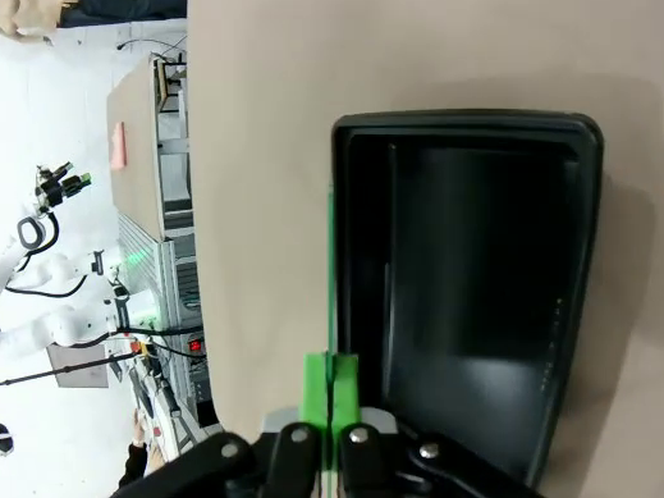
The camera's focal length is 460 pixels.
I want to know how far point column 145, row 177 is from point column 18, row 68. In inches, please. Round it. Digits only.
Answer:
68
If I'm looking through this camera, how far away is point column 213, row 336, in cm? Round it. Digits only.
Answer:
55
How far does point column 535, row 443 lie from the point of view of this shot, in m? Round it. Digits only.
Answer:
0.15
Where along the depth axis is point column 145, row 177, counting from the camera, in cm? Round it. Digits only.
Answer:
143
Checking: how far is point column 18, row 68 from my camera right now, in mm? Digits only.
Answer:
2182
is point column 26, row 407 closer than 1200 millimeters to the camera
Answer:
no
